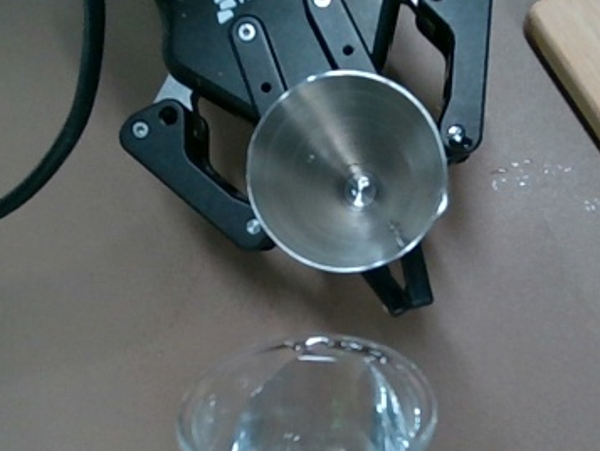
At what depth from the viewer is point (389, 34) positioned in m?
0.186

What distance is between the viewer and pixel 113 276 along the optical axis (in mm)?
304

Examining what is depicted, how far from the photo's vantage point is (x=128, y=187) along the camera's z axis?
30.9cm

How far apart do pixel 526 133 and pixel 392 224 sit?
0.440 feet

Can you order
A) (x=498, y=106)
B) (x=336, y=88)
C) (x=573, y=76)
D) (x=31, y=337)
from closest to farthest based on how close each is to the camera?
(x=336, y=88) < (x=573, y=76) < (x=498, y=106) < (x=31, y=337)

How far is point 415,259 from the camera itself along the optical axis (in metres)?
0.208

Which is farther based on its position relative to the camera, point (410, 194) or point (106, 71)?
point (106, 71)

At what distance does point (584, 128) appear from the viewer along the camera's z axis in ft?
0.851

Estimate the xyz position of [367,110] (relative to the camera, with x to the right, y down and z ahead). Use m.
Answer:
(0.016, -0.027, 0.155)

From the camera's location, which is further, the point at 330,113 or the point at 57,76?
the point at 57,76

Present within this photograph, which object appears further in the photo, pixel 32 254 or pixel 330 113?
pixel 32 254

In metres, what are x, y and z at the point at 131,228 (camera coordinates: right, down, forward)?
(-0.076, 0.002, 0.305)

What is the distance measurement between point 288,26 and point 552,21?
4.94 inches

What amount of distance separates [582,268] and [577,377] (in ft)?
0.143

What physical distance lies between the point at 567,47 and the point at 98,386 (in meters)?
0.245

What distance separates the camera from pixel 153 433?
0.940ft

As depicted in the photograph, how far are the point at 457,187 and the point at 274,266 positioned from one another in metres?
0.085

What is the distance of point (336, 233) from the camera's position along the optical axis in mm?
160

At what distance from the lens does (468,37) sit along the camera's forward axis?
0.185m

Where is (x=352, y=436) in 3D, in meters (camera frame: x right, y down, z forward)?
(0.013, 0.052, 0.157)

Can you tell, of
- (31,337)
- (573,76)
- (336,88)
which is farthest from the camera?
(31,337)

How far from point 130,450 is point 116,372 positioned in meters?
0.035

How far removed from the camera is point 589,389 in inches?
9.55
